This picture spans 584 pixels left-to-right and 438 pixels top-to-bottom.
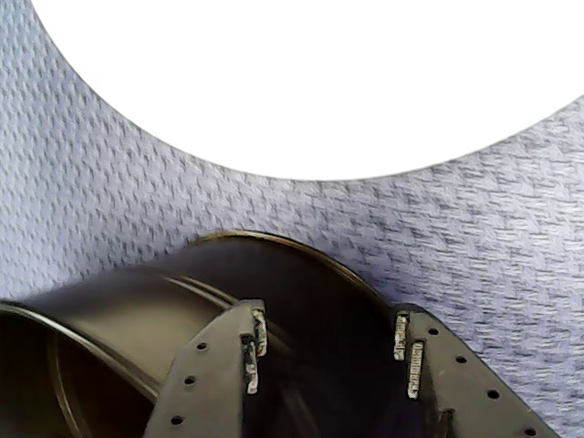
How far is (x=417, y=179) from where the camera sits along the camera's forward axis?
164mm

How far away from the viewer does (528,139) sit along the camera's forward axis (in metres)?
0.139

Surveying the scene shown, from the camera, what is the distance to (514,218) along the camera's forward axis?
0.150 meters

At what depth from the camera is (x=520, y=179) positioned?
14.4 cm

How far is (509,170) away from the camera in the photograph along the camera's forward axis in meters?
0.145

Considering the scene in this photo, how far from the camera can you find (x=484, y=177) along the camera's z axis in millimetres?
151

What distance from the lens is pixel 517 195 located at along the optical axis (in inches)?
5.78

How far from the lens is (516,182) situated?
14.5 cm
